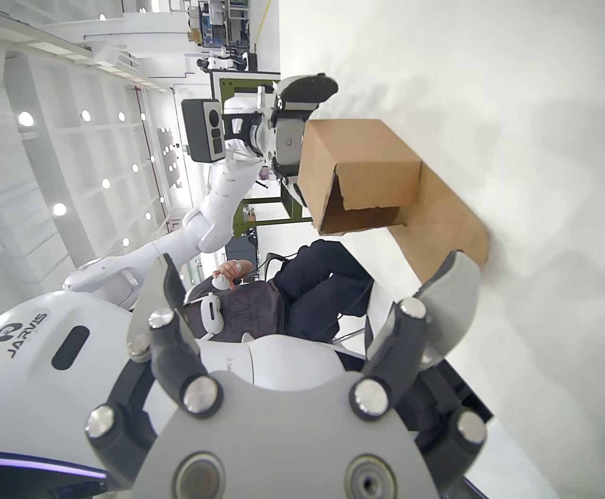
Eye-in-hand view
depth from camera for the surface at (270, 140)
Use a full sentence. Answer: Seen from the camera, the surface at (270, 140) lies at a depth of 29.1 cm.
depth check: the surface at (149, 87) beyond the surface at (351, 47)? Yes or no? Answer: Yes
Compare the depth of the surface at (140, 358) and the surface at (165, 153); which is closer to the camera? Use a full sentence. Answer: The surface at (140, 358) and the surface at (165, 153) differ in depth, and the closer of them is the surface at (140, 358).
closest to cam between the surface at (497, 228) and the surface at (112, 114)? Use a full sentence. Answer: Between the surface at (112, 114) and the surface at (497, 228), the nearer to the camera turns out to be the surface at (497, 228).
